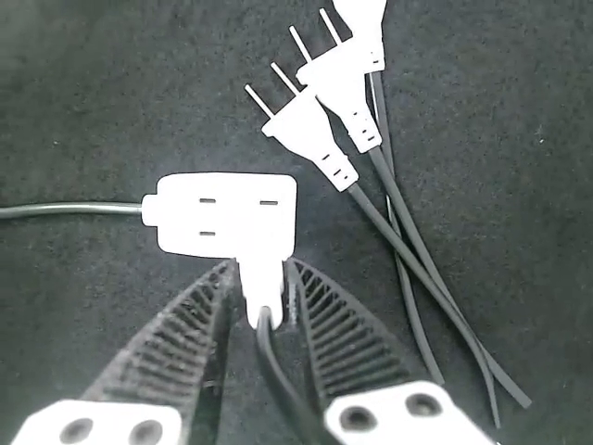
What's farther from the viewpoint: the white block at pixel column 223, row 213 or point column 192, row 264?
point column 192, row 264

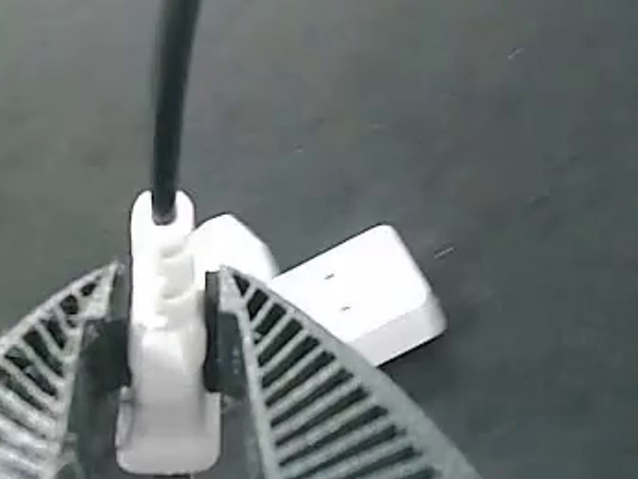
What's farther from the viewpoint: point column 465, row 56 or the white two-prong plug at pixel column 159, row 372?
point column 465, row 56

